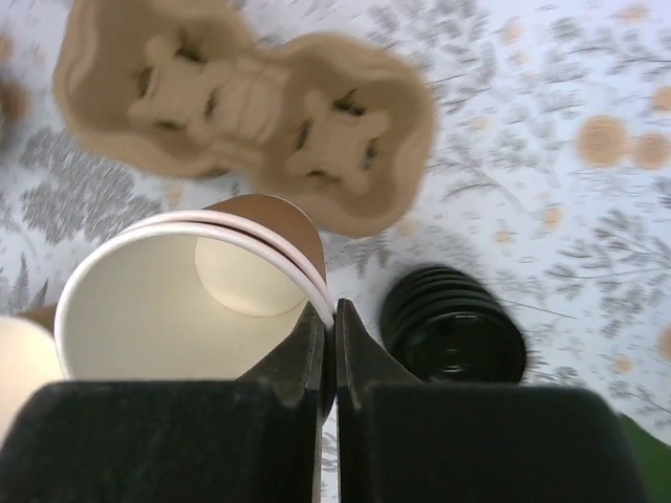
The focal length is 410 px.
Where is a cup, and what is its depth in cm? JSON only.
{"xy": [180, 301], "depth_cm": 17.4}
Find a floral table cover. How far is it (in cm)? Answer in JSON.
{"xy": [543, 199], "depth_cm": 32.1}
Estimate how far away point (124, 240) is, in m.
0.112
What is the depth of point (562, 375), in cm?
34.5
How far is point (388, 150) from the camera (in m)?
0.256
